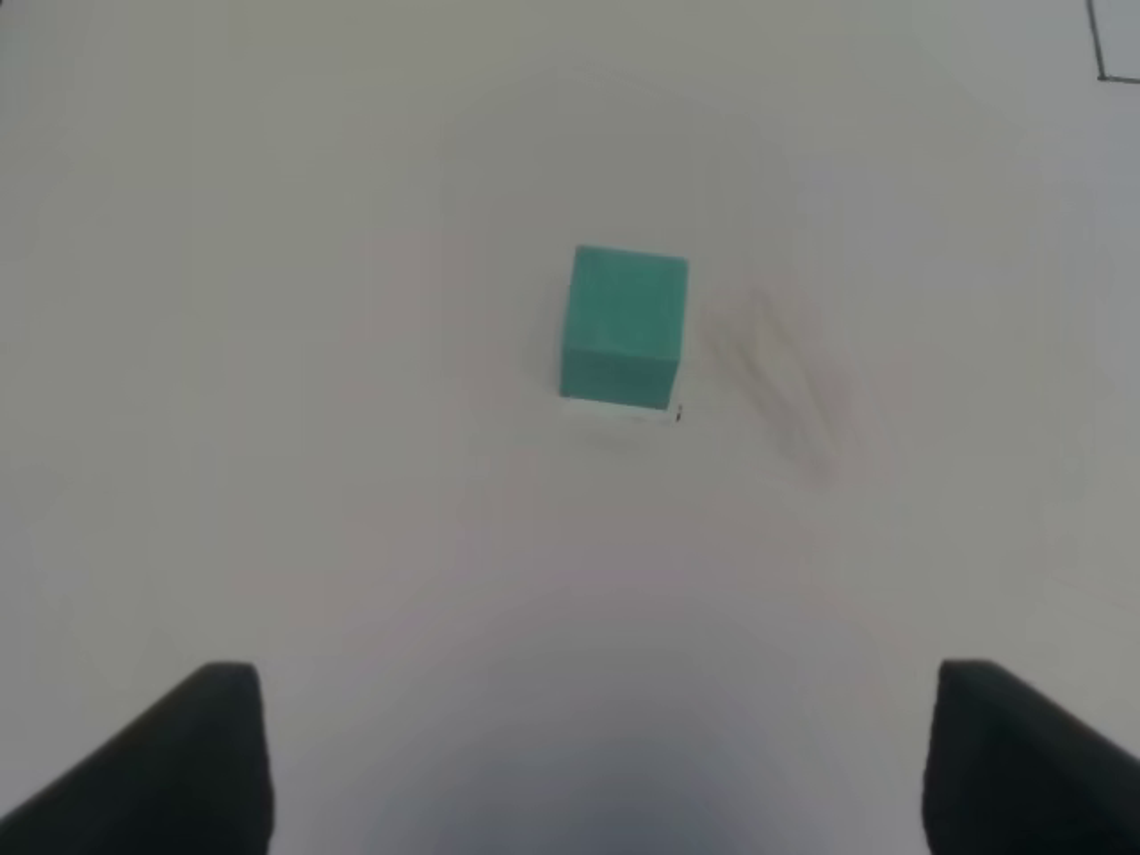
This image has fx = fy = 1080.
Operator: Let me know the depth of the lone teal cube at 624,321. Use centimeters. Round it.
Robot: It's about 36 centimeters away.
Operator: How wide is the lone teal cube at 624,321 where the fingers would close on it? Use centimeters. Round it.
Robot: Approximately 4 centimeters.
